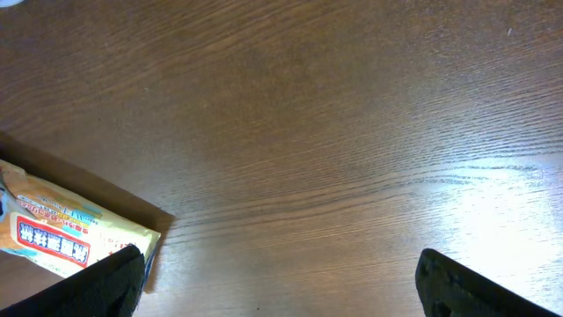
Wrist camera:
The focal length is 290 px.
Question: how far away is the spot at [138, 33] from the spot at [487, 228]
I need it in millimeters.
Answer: 358 millimeters

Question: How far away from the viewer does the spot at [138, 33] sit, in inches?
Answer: 9.8 inches

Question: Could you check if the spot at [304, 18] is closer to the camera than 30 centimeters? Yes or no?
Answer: yes

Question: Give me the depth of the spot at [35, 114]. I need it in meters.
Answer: 0.298 meters

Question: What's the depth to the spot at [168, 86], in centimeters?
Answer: 26.1 centimeters

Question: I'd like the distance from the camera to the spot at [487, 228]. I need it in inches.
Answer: 10.2 inches

